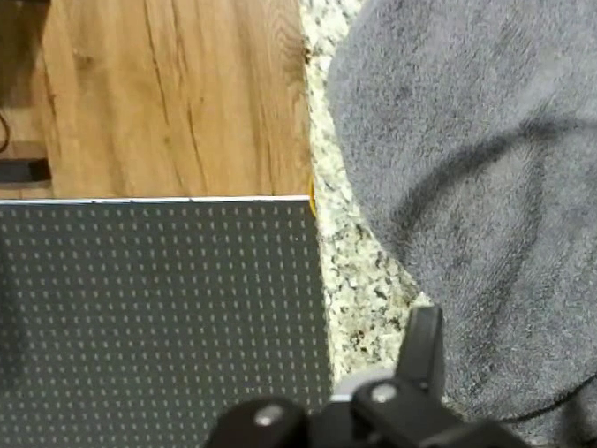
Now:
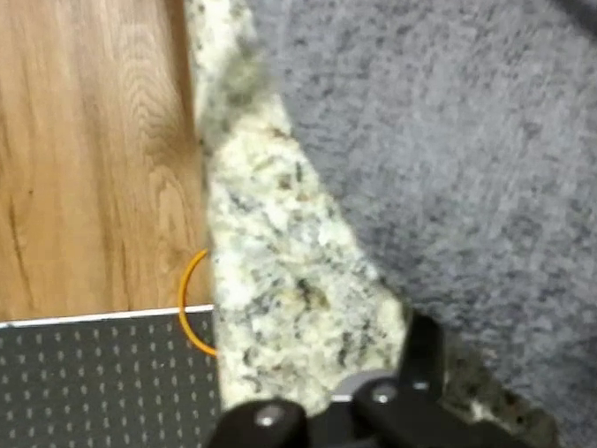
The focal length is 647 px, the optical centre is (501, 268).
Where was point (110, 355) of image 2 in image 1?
[260, 228]
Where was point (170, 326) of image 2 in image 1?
[302, 209]
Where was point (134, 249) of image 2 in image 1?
[276, 147]
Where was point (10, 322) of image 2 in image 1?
[190, 197]
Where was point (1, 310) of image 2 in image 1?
[184, 188]
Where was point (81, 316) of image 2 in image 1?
[239, 197]
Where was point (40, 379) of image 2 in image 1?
[211, 242]
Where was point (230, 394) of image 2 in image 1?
[325, 276]
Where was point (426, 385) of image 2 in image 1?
on the gripper
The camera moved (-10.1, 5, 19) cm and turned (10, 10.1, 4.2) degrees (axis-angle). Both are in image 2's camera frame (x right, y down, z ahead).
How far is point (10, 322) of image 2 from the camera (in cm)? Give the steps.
Match in image 1: (190, 197)
Lens distortion: small
Corrected for the turn = (190, 197) rotated by (-10, -10.1, -4.2) degrees = (34, 339)
Shift in x = 34 - 10 = 24 px
Pixels from centre = 34 - 501 = -467 px
Depth = (focal length * move right - pixels from centre * move ahead) / shift = (647 * (-10.1) - (-467) * 19) / 24 = (-6534.7 - (-8873)) / 24 = 2338.3 / 24 = 97.4 cm
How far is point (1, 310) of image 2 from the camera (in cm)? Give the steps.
Match in image 1: (184, 188)
Lens distortion: small
Corrected for the turn = (184, 188) rotated by (-10, -10.1, -4.2) degrees = (27, 329)
Shift in x = 27 - 1 = 26 px
Pixels from centre = 27 - 501 = -474 px
Depth = (focal length * move right - pixels from centre * move ahead) / shift = (647 * (-10.1) - (-474) * 19) / 26 = (-6534.7 - (-9006)) / 26 = 2471.3 / 26 = 95.1 cm
